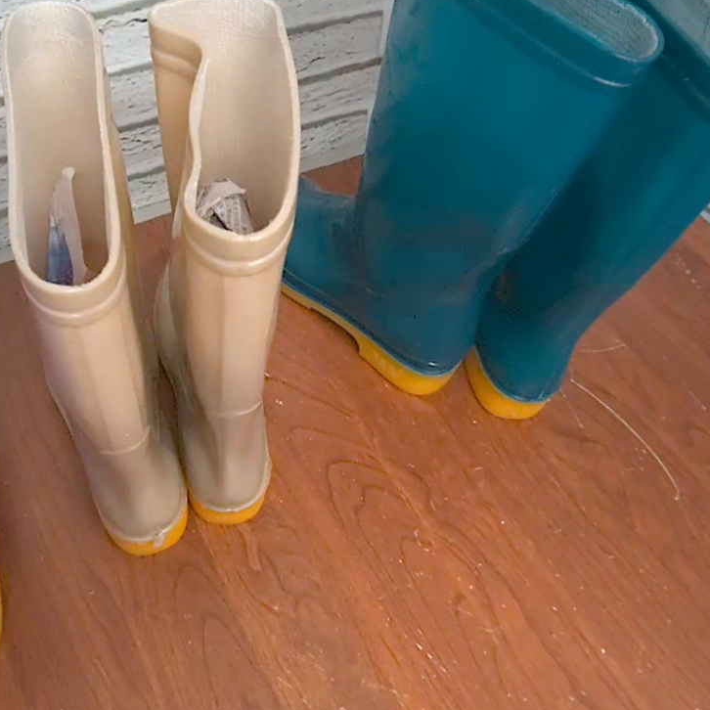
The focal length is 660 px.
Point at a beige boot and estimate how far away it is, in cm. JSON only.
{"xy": [60, 117], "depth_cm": 30.8}
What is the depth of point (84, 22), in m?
0.295
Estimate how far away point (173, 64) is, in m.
0.299
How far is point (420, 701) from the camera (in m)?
0.404
